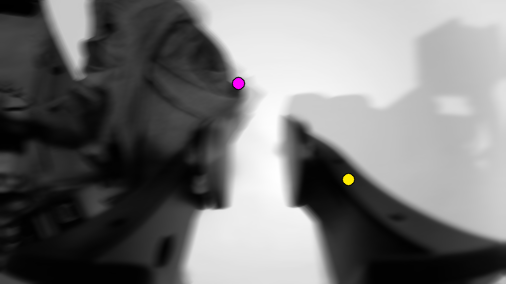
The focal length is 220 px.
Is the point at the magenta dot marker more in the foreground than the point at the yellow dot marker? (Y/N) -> N
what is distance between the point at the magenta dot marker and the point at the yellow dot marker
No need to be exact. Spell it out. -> seven inches
